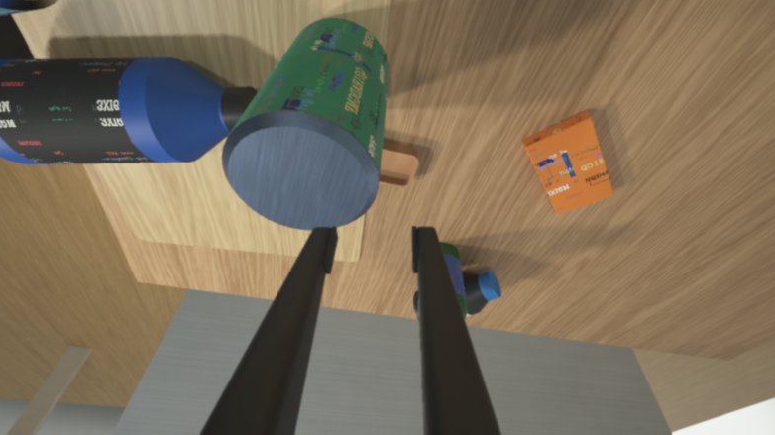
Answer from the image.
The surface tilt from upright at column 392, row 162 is 90 deg.
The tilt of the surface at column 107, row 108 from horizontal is 33 deg.
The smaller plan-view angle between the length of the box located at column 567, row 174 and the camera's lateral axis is 55 deg.
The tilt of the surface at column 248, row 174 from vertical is 90 deg.
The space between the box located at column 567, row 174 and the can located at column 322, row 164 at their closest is 5 inches.
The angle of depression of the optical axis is 43 deg.
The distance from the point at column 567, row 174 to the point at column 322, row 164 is 9 inches.
